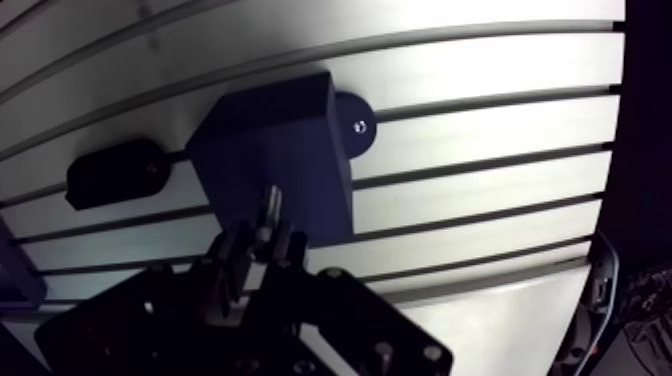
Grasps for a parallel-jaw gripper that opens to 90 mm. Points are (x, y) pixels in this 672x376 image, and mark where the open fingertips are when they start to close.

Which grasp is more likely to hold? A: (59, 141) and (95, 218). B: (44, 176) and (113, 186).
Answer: A

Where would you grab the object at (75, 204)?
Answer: [[61, 139], [108, 220]]

